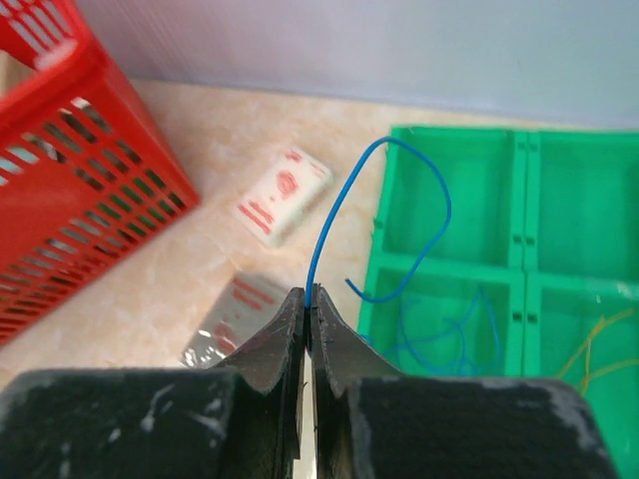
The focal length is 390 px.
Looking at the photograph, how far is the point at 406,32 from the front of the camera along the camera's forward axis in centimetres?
40.9

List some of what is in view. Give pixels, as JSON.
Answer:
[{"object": "single blue wire", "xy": [333, 211]}]

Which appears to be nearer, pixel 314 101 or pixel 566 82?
pixel 566 82

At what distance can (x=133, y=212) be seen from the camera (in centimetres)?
42.9

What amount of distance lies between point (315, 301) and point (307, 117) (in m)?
0.430

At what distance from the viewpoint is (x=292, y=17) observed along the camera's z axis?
17.32 inches

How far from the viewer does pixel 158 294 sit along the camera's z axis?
0.462m

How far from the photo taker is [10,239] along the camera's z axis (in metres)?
0.359

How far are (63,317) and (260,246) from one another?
26.6 cm

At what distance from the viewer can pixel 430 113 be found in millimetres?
474

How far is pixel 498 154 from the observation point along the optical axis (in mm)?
404

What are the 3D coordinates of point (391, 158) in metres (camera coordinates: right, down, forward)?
(0.069, -0.080, 0.372)

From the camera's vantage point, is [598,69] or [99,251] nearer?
[598,69]

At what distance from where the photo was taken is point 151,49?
57.5 cm

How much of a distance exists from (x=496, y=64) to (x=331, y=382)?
44.2 centimetres

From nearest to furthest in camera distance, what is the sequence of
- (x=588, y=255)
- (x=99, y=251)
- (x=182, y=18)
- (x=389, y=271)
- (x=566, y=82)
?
1. (x=389, y=271)
2. (x=588, y=255)
3. (x=566, y=82)
4. (x=99, y=251)
5. (x=182, y=18)

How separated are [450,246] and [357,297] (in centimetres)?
10.9

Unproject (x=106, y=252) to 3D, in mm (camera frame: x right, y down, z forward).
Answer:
(-255, 12, 464)
